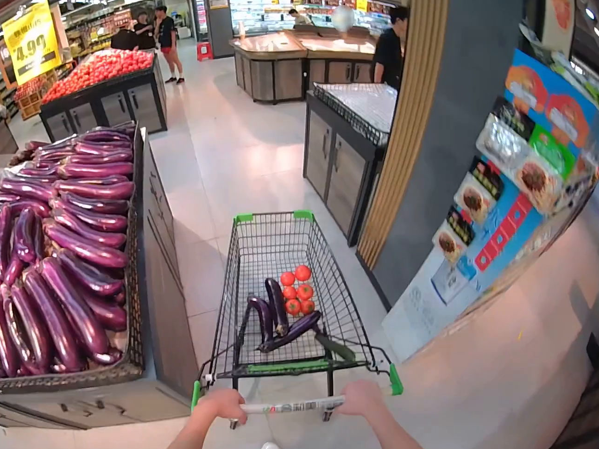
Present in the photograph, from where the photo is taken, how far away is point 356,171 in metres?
1.733

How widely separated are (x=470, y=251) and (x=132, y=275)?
3.901ft

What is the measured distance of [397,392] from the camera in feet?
1.961

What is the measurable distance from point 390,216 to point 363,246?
0.386 meters

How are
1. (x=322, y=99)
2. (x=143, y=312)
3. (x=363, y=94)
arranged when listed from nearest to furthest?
1. (x=143, y=312)
2. (x=322, y=99)
3. (x=363, y=94)

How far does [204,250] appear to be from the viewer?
76.06 inches

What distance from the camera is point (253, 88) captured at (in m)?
3.351

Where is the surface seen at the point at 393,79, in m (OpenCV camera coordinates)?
(0.832, -1.199, 2.077)

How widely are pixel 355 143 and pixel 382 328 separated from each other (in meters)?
1.146

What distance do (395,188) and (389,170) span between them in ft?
0.341

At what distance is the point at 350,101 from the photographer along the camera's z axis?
6.125 ft

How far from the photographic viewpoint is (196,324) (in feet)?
5.110

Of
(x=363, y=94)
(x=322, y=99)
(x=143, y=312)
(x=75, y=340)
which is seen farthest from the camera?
(x=363, y=94)

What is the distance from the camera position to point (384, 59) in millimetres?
2102

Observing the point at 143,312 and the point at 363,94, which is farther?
the point at 363,94

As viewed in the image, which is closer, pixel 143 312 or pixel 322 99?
pixel 143 312

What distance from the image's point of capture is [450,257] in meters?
1.025

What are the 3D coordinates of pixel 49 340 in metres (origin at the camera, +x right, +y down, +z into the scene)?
(-0.634, 0.297, 0.478)

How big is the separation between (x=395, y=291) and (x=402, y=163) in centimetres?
72.9

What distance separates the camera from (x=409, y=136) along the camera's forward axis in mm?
1199

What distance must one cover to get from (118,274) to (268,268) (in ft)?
2.358

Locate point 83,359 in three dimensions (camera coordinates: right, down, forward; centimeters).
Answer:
(-55.0, 35.2, 52.1)
